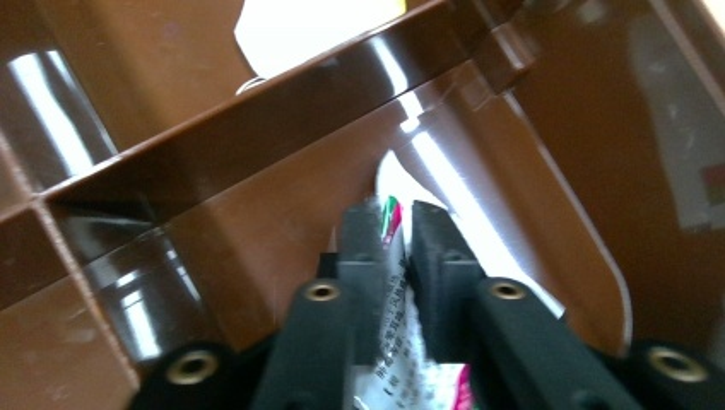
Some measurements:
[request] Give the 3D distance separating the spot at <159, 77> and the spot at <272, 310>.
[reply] 8.1 cm
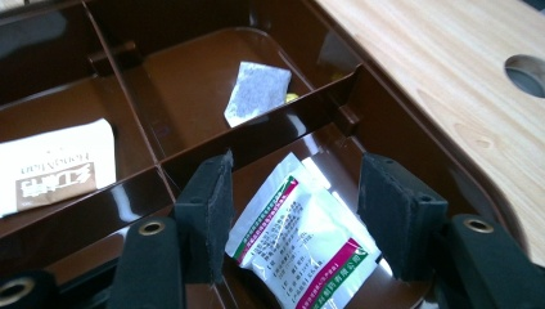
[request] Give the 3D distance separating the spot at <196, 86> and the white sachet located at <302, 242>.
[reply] 13.9 cm
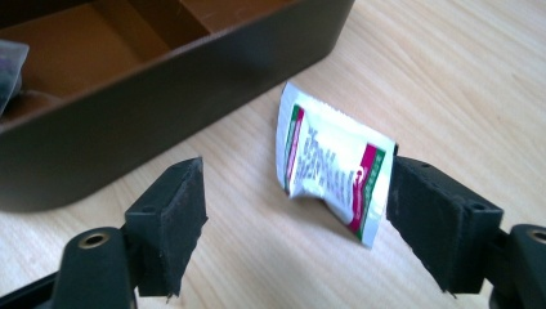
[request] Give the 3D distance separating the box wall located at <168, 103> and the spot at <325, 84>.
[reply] 11.2 cm
